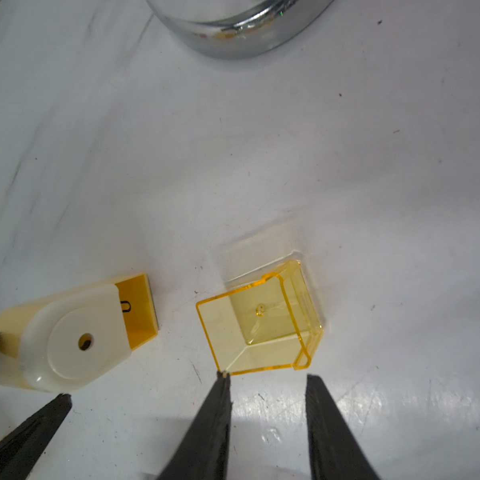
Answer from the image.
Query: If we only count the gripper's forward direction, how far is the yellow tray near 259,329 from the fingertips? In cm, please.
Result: 7.3cm
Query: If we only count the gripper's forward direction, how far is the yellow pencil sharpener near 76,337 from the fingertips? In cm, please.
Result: 4.4cm
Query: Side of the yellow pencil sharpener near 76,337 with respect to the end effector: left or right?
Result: left
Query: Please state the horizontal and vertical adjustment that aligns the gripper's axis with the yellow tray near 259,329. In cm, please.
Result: left by 0.7cm and down by 4.1cm
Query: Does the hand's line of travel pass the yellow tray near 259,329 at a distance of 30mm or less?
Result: nope
